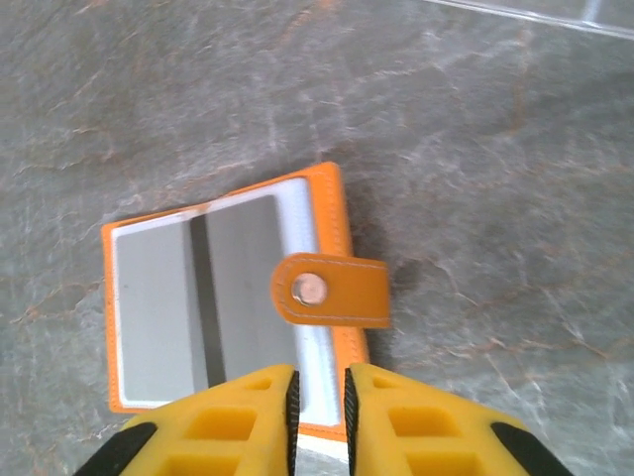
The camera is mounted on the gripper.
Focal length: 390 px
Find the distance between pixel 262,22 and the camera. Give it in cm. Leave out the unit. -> 18.9
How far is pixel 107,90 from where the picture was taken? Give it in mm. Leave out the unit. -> 236
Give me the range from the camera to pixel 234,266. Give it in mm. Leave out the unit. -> 170
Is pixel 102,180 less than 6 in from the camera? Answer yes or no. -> no
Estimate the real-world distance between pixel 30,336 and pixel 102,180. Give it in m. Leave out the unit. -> 0.122
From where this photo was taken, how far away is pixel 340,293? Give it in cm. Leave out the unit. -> 12.1
